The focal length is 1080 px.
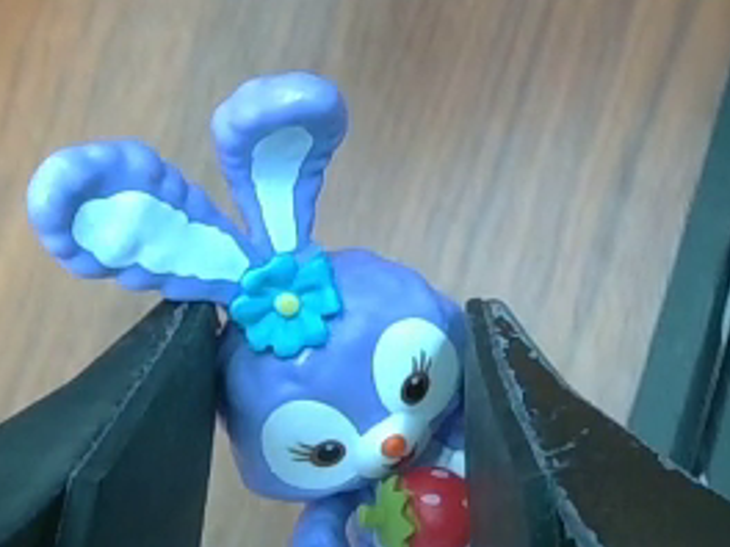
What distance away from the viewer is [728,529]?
74 millimetres

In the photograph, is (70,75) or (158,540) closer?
(158,540)

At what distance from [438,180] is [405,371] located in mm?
152

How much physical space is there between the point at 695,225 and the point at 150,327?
19.2cm

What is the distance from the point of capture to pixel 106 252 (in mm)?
125

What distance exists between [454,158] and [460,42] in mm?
33

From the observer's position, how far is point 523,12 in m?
0.291

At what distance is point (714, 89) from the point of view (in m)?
0.287

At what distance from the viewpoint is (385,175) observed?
288mm

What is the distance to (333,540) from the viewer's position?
0.149 m

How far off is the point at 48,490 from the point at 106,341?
0.206 meters

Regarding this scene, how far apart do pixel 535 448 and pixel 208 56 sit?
222mm

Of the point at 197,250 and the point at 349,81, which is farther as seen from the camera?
the point at 349,81

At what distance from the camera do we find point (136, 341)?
12.4 centimetres

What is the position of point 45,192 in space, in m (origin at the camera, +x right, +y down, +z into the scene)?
(-0.035, -0.009, 0.119)

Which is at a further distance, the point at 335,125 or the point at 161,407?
the point at 335,125

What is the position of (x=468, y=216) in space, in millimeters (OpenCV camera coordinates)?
(27, -15, 285)

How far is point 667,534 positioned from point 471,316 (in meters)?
0.063

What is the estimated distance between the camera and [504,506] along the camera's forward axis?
9.2 cm

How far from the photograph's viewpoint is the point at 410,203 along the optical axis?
286 mm

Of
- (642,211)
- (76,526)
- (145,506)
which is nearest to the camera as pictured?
(76,526)

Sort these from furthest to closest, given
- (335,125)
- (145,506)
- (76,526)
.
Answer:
(335,125) → (145,506) → (76,526)

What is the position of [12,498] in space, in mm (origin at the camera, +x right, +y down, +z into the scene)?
(-26, 16, 82)
